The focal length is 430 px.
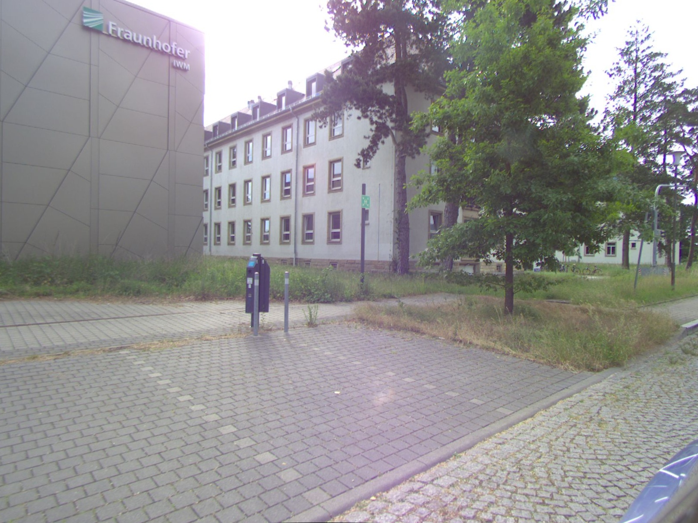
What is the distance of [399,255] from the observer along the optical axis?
22019 mm

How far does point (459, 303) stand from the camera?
1074 cm

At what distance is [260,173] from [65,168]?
22.8 metres

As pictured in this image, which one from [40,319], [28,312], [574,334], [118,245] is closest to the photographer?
[574,334]

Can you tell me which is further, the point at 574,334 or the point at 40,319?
the point at 40,319

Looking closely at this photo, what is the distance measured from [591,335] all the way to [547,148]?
13.9 ft

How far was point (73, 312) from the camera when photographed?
349 inches

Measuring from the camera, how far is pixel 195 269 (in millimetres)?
14222

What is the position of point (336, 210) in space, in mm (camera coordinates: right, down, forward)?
(-856, -3324, 29201)

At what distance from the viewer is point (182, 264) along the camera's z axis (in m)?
13.8

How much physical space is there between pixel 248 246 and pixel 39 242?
2427 cm

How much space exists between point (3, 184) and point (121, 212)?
11.7 feet

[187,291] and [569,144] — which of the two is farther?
[187,291]

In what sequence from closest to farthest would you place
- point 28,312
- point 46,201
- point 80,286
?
1. point 28,312
2. point 80,286
3. point 46,201

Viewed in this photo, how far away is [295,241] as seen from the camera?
3256 cm

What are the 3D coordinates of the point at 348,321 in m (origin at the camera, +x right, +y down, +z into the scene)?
(-0.01, 1.25, 9.32)

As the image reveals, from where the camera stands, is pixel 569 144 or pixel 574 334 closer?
pixel 574 334

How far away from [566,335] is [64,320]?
9.12m

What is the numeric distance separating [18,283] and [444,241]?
10908mm

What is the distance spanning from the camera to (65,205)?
46.4 feet

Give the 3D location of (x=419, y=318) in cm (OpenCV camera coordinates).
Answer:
(149, 116, 932)

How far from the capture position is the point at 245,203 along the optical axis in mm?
38070

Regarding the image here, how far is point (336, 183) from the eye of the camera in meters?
30.5
